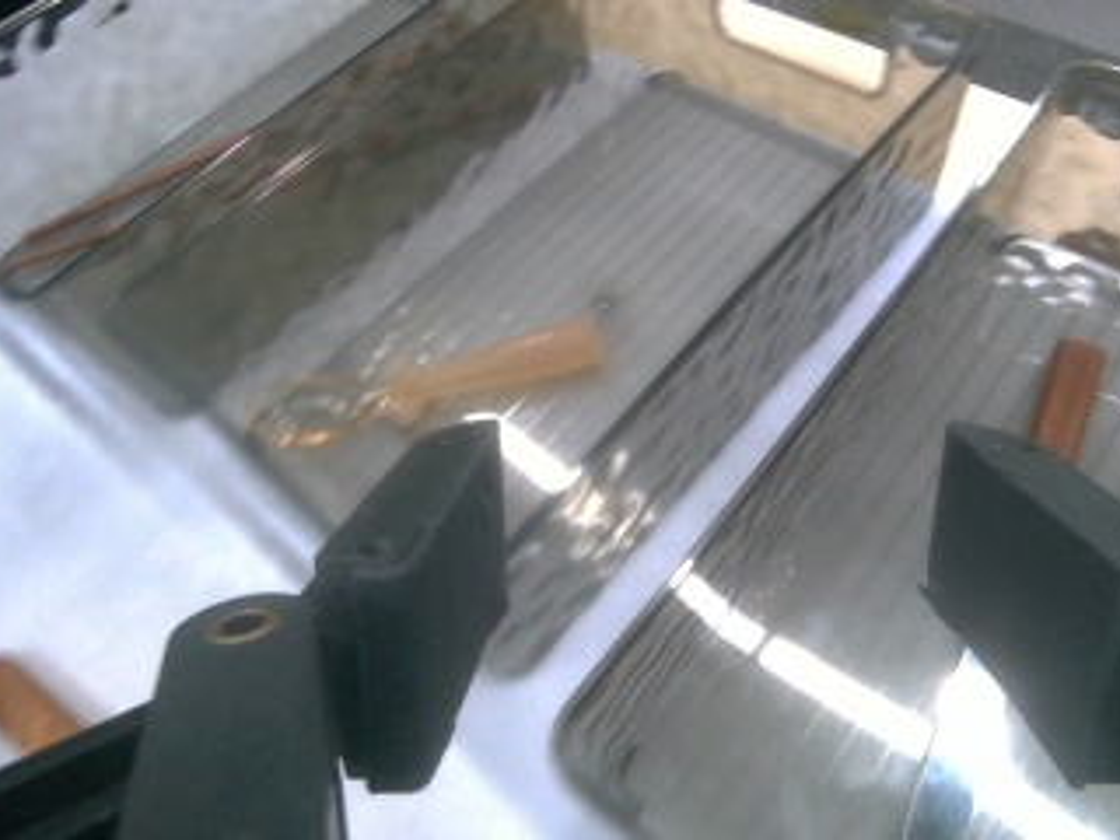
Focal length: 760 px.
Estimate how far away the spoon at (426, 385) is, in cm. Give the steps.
Physical size ≈ 13.8 cm
Opposite edges: (249, 427), (603, 345)
Apparent size = sqrt((603 - 249)^2 + (427 - 345)^2) = 363 px
Depth = focal length * physical size / apparent size = 760 * 13.8 / 363 = 28.9 cm
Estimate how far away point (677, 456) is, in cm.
23.4
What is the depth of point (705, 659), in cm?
22.9
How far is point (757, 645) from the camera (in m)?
0.231
